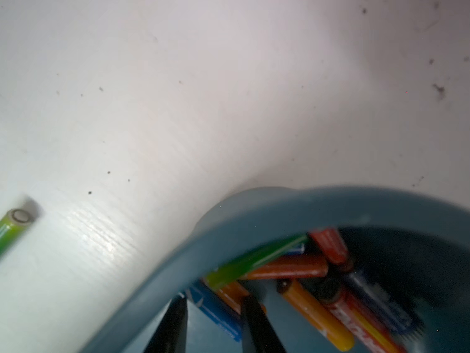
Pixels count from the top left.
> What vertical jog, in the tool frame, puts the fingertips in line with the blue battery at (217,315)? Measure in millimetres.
Down by 8 mm
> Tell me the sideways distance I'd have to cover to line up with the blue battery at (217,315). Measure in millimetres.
Right by 4 mm
